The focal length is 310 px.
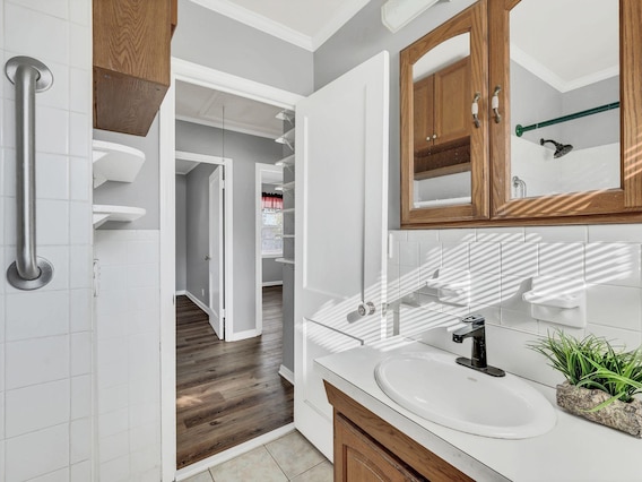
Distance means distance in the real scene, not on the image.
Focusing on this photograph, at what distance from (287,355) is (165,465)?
122 centimetres

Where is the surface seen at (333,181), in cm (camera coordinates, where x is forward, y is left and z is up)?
(164, -7, 31)

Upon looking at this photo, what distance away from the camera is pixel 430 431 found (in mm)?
721

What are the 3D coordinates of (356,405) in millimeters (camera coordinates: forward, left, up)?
(956, -110, -504)

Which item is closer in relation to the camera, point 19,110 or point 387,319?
point 19,110

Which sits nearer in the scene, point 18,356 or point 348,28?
point 18,356

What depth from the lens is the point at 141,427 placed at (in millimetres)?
1518

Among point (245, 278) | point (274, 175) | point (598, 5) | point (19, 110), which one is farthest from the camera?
point (274, 175)

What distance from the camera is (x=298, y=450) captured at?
1793 mm

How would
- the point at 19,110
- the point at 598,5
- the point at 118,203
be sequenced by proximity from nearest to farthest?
the point at 19,110, the point at 598,5, the point at 118,203

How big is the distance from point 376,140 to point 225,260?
2.68 metres

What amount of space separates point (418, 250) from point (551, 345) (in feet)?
1.98

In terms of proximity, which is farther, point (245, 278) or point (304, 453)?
point (245, 278)

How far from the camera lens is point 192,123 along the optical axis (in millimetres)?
3451

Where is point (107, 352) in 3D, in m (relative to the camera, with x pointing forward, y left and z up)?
(1.44, 0.97, -0.51)

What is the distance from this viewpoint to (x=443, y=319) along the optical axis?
1.25 meters

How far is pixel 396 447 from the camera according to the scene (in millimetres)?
825

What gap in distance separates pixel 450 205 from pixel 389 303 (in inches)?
20.7

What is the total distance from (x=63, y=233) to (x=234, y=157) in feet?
9.86

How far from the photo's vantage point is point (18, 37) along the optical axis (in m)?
0.75

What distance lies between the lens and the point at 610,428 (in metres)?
0.71

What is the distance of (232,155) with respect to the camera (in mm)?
3618

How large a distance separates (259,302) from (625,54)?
3.55 meters
